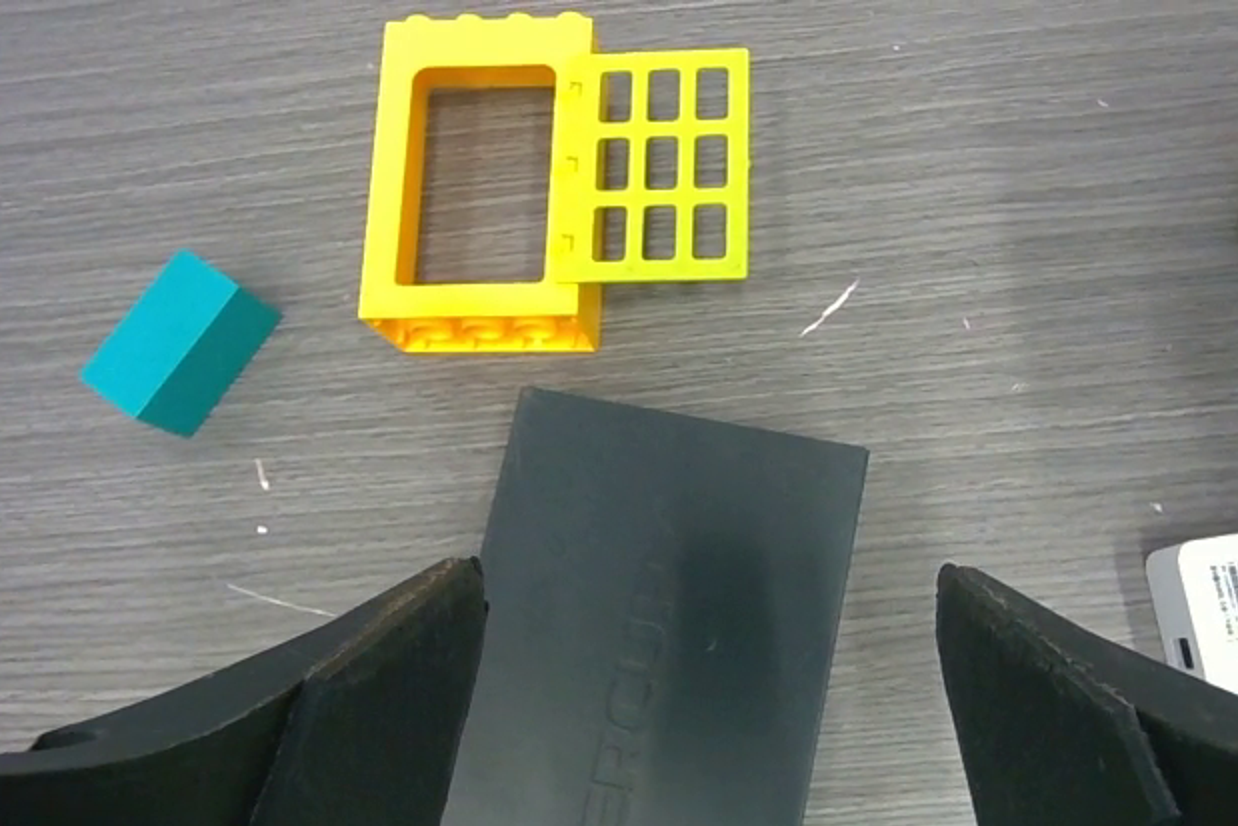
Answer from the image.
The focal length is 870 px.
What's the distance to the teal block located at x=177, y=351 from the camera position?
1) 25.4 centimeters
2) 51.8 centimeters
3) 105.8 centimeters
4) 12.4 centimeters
1)
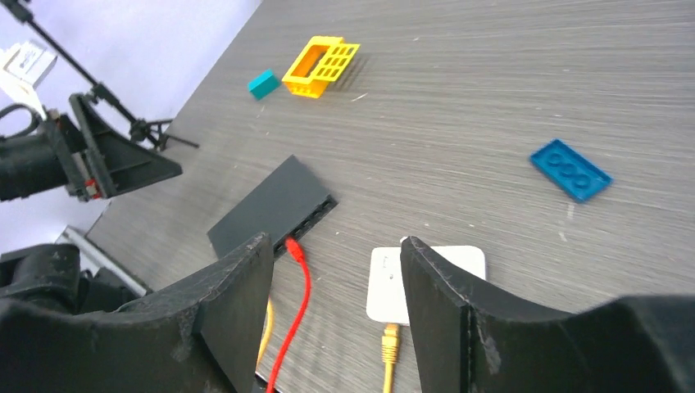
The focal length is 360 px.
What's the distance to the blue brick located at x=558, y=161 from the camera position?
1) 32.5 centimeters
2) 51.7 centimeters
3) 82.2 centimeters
1)
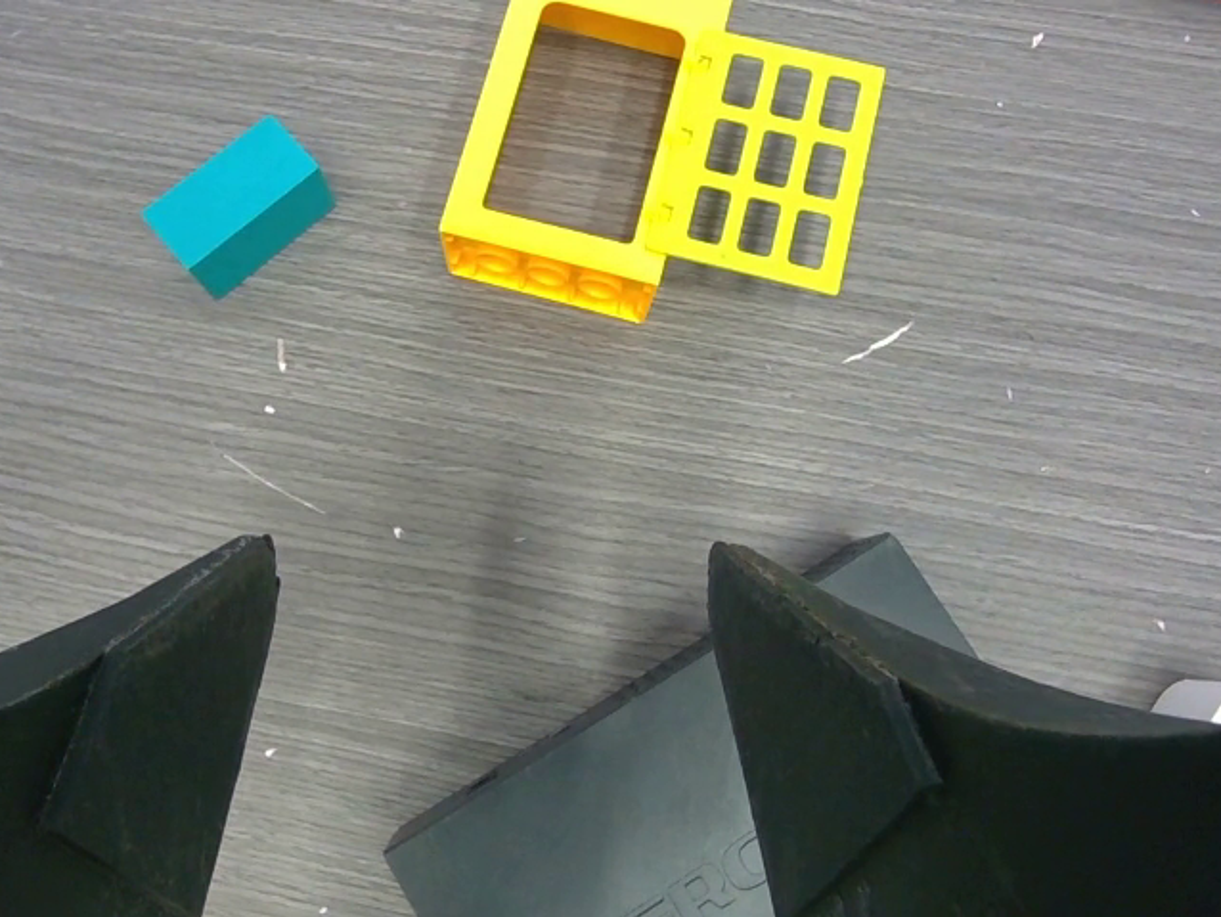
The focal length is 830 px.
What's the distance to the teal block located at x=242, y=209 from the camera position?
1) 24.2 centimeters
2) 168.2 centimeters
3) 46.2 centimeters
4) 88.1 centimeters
1)
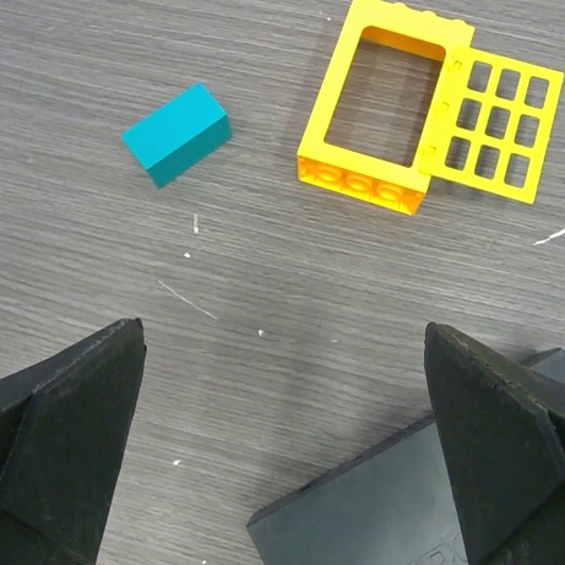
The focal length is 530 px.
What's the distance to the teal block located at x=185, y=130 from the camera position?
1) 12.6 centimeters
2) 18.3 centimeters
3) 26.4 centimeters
3)
